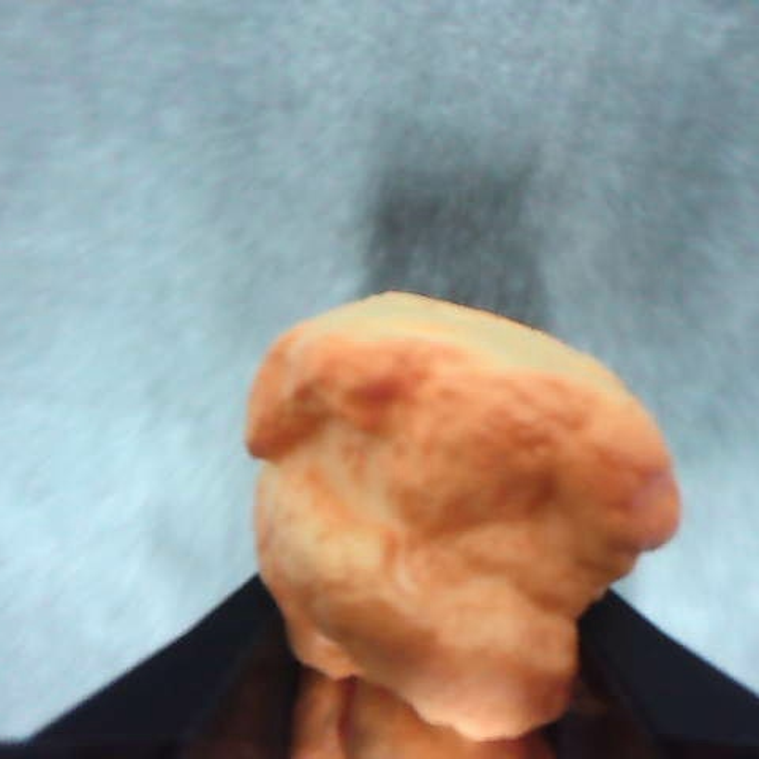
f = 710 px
**Question:** How wide does the hand have to open to take the bun?
A. 0.7 inches
B. 0.4 inches
C. 1.8 inches
D. 1.1 inches
**Answer:** C

**Question:** Work out how far the bun is from the camera's viewpoint.
A. 3.0 inches
B. 4.4 inches
C. 6.4 inches
**Answer:** A

